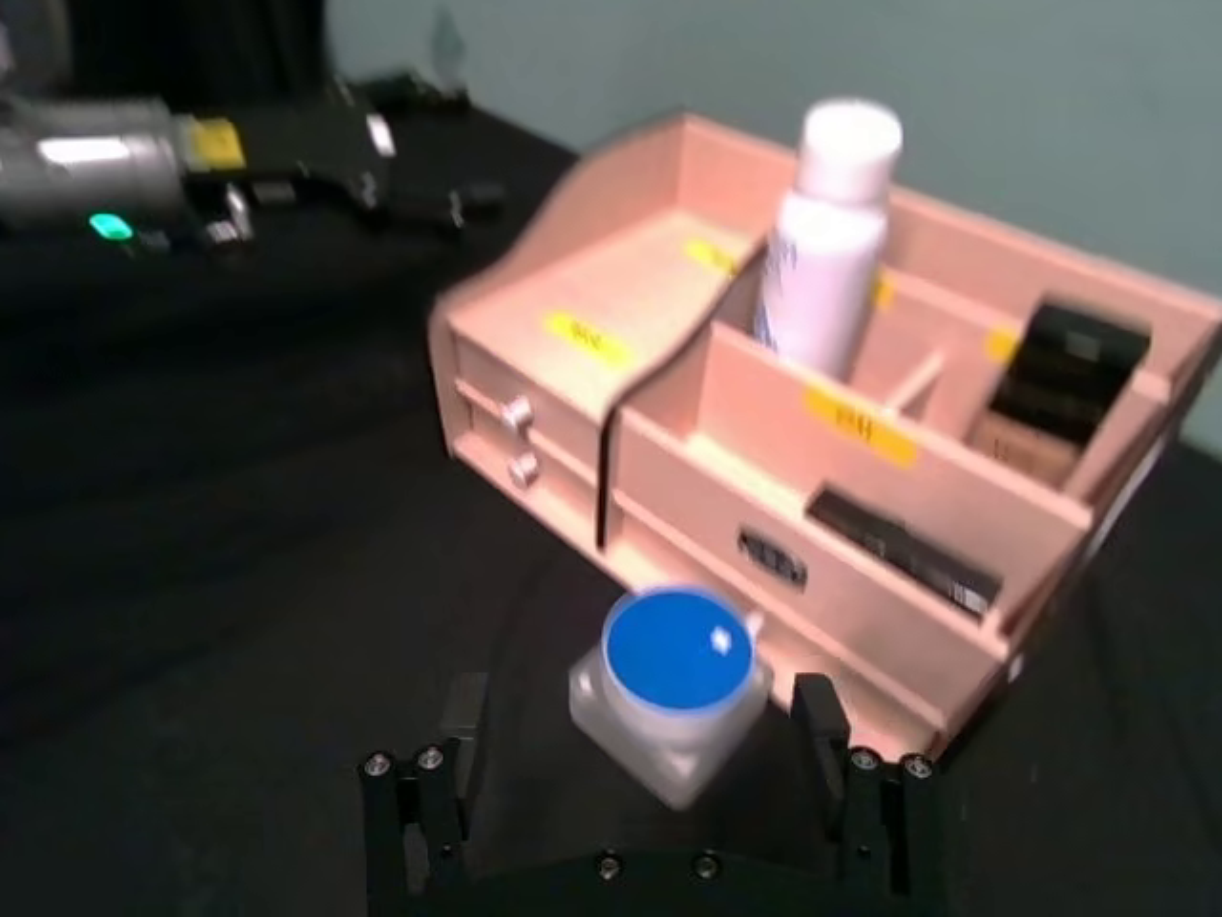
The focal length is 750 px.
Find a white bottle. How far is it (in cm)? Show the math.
Position in the image: (823, 241)
Endpoints: (797, 362), (863, 102)
Size in pixels = sqrt((863 - 797)^2 + (362 - 102)^2) = 268 px
Real size: about 10.0 cm
Distance = focal length * real size / size in pixels = 750 * 10.0 / 268 = 28.0 cm
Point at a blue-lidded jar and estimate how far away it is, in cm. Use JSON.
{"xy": [671, 688], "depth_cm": 25.4}
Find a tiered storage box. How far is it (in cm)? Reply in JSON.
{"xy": [573, 287], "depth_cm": 38.2}
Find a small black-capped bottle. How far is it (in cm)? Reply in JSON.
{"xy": [1062, 381], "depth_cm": 26.0}
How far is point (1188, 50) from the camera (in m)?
0.372
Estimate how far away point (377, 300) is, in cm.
51.9
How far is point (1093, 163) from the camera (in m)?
0.423
